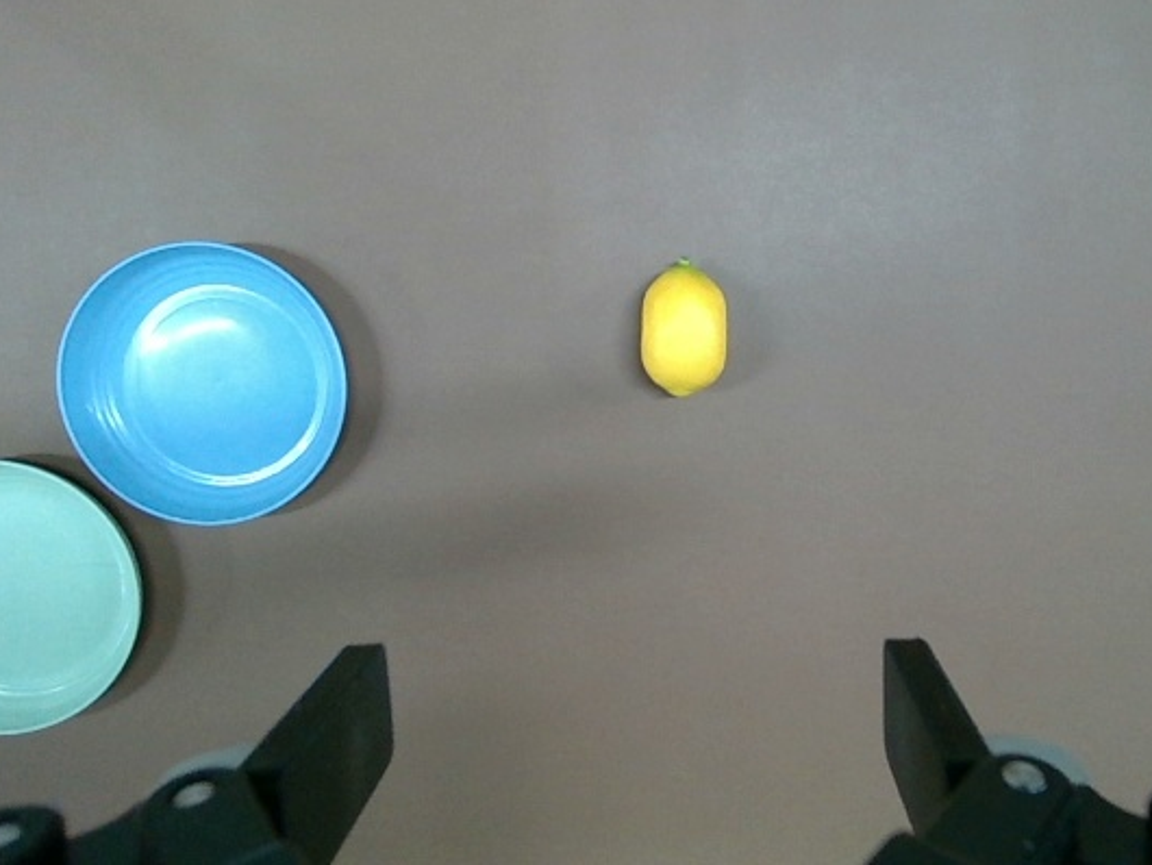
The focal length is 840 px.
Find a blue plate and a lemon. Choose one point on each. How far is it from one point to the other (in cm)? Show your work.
Blue plate: at (203, 381), depth ≈ 59.2 cm
Lemon: at (683, 329), depth ≈ 55.1 cm
Difference in the image plane ≈ 34.3 cm
Depth difference = 59.2 - 55.1 = 4.1 cm
Distance = √(difference in the image plane² + depth difference²) = √(34.3² + 4.1²) = 34.5 cm
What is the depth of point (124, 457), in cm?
58.6
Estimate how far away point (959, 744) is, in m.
0.114
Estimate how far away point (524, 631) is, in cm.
62.3
